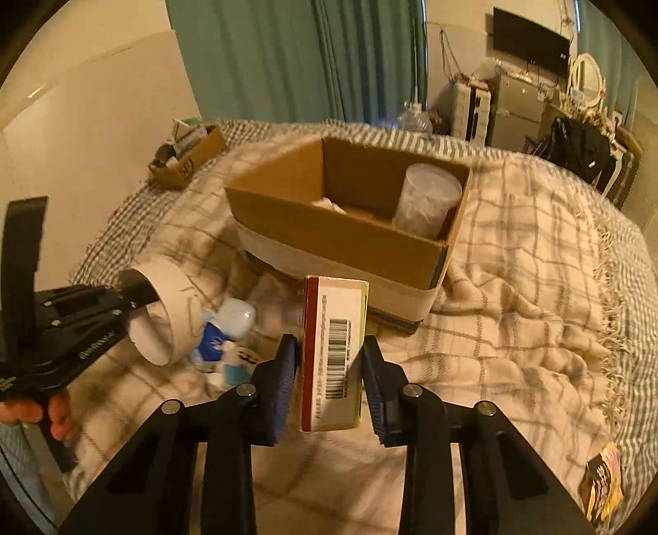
Is the surface at (x=485, y=352) in front of the surface at (x=139, y=349), as seen from the camera? Return a boolean. -> False
Could you figure out which of the surface at (x=403, y=309) and the surface at (x=379, y=62) is farther away? -> surface at (x=379, y=62)
Measure the surface at (x=403, y=309) to the surface at (x=485, y=352), straight line. [cm] No need to be exact. -> 10
Could you work out the distance between the surface at (x=274, y=330) and the surface at (x=379, y=62) in cm? No need to be exact. -> 239
